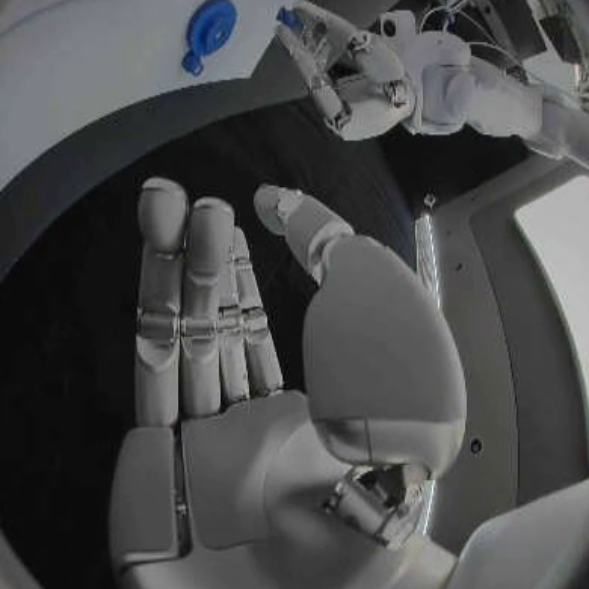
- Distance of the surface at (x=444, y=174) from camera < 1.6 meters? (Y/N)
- N
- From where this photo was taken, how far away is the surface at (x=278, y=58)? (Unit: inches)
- 11.6 inches
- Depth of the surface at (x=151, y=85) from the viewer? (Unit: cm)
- 13.6 centimeters
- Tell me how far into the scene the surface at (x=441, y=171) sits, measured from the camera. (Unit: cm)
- 230.9 centimeters
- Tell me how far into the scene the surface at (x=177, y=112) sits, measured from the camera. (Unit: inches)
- 8.4 inches
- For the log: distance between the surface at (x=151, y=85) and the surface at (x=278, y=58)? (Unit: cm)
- 28.2 centimeters
